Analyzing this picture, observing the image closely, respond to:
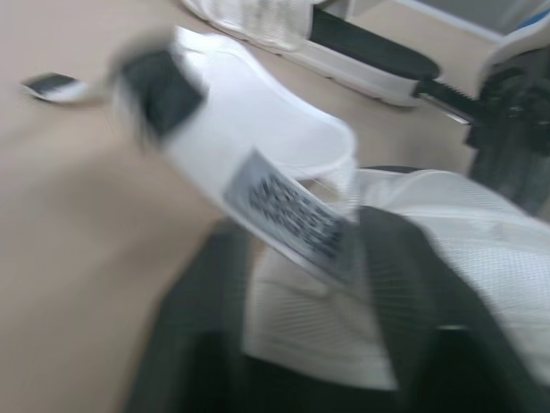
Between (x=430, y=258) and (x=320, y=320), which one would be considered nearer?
(x=430, y=258)

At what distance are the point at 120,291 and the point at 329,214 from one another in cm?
7.8

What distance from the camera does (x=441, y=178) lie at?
0.438 ft

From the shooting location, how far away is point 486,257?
10.2 cm

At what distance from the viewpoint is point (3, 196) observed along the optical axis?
13.3cm

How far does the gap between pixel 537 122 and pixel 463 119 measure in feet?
0.16

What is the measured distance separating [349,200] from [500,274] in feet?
0.16

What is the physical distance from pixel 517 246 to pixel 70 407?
0.440 feet

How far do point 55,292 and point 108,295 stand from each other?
16mm

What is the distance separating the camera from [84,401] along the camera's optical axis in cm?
9.4

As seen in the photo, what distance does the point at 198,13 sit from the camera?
0.30m

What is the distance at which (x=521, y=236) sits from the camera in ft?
0.35

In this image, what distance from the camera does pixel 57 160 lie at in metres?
0.15

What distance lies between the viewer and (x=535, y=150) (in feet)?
0.55

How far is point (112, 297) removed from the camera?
0.12m

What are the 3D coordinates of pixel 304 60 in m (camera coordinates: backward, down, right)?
(-0.289, -0.120, 0.024)

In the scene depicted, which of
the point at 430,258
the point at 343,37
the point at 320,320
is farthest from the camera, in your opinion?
the point at 343,37

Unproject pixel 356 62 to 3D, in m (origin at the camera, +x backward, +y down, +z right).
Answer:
(-0.274, -0.113, 0.064)

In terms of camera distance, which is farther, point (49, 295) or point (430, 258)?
point (49, 295)

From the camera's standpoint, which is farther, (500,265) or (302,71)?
(302,71)

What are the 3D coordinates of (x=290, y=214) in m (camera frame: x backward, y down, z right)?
(-0.083, 0.002, 0.004)

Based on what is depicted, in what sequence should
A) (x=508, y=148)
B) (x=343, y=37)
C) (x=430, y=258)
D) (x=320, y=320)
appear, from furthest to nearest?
(x=343, y=37) > (x=508, y=148) > (x=320, y=320) > (x=430, y=258)

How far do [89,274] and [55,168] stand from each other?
0.06 metres
